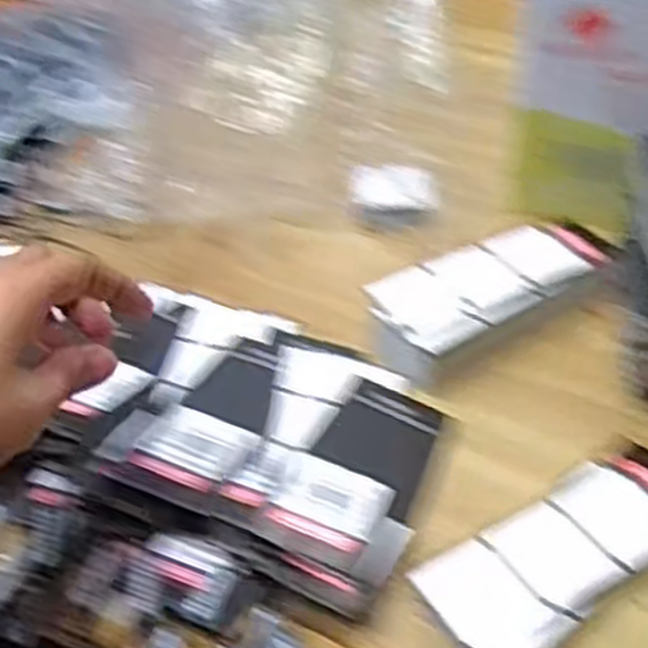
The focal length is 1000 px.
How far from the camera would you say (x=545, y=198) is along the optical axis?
0.531 metres

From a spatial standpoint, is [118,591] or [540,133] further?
[540,133]

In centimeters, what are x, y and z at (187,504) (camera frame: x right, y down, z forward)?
(-5.4, 7.0, 39.0)

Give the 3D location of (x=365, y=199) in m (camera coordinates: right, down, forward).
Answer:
(0.023, -0.070, 0.567)

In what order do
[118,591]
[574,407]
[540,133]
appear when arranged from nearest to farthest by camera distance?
1. [118,591]
2. [574,407]
3. [540,133]

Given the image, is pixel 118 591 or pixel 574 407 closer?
pixel 118 591

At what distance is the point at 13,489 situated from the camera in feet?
1.369

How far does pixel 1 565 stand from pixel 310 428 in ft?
0.444

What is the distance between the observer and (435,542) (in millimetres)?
385

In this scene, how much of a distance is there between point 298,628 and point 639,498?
14.2 cm

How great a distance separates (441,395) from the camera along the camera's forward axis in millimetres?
450

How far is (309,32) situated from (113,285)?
35.9 centimetres

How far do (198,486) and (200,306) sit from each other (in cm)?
13.7

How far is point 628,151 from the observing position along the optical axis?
499mm

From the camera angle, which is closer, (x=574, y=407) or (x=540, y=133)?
(x=574, y=407)

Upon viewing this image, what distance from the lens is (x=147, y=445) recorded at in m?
0.413

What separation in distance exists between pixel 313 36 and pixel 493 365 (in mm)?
304

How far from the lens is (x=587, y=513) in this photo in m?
0.390

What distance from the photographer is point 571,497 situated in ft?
1.300

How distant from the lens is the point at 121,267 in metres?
0.530

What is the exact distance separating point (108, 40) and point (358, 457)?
40.8 cm

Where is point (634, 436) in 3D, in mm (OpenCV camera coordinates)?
(129, 47, 429)

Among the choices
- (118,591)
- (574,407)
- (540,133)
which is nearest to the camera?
(118,591)
